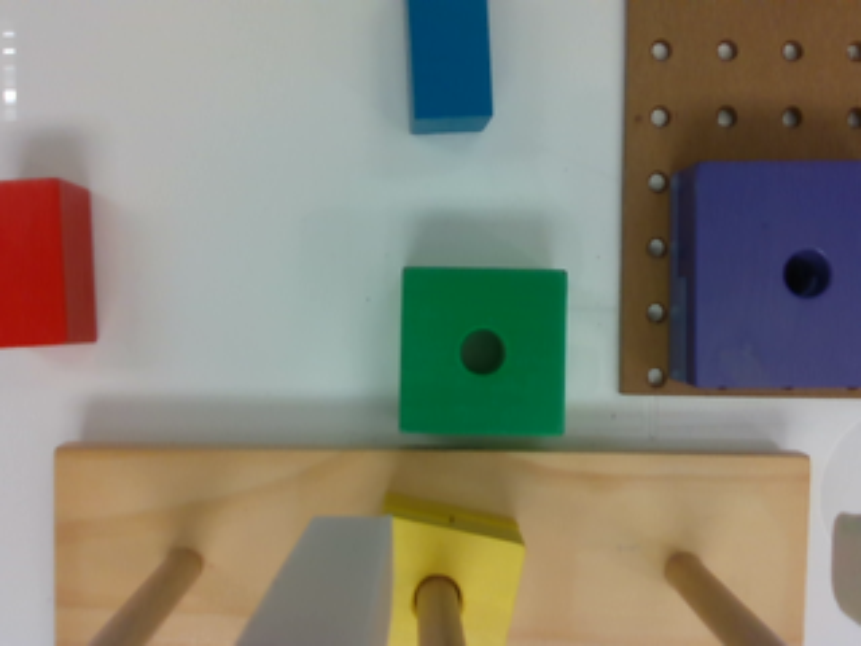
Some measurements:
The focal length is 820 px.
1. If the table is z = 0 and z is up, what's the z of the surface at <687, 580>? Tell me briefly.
Relative to the table, the height of the surface at <687, 580> is 0.036m.
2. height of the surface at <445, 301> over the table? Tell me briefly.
Measured up from the table, the surface at <445, 301> is at 0.030m.
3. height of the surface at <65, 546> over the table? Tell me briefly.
Relative to the table, the height of the surface at <65, 546> is 0.017m.
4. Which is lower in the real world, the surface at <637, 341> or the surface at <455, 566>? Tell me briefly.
The one that's lower is the surface at <637, 341>.
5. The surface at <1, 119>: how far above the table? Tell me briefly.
Measured up from the table, the surface at <1, 119> is at 0.000m.
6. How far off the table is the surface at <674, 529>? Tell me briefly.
Relative to the table, the height of the surface at <674, 529> is 0.016m.
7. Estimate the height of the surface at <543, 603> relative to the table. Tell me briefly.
Measured up from the table, the surface at <543, 603> is at 0.016m.
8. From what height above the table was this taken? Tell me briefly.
The camera is 0.325m above the table.
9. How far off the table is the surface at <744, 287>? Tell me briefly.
The surface at <744, 287> is 0.031m above the table.
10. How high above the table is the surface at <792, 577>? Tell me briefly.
Relative to the table, the height of the surface at <792, 577> is 0.016m.
